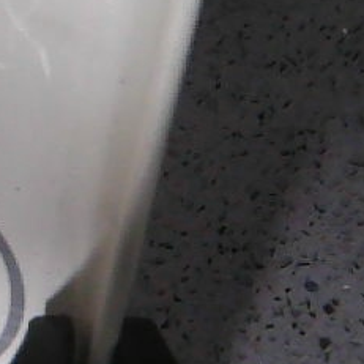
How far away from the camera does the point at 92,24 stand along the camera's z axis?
0.385ft

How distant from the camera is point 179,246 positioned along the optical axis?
186 mm

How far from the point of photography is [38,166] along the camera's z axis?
0.128 m

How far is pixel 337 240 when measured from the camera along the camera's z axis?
0.181 meters

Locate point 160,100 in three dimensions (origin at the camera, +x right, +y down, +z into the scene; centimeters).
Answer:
(-0.4, -1.4, 13.2)

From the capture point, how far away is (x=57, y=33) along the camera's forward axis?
11.8 centimetres

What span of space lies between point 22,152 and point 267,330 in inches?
3.23

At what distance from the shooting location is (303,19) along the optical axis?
0.593 feet

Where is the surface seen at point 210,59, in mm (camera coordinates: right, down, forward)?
(6, -29, 184)

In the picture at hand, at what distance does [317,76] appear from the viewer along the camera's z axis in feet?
0.592

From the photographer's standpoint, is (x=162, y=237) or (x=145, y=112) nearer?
(x=145, y=112)

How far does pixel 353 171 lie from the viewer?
0.591 ft

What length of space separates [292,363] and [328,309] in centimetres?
1.5

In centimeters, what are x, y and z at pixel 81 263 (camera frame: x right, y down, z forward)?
(-1.7, 1.4, 13.0)

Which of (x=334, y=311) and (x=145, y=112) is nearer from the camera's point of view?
(x=145, y=112)

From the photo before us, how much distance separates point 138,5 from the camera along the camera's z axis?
4.62 inches

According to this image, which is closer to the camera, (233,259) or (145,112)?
(145,112)

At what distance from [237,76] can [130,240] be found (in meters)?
0.063

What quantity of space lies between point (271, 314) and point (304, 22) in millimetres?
67

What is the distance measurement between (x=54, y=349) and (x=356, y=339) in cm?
9.8
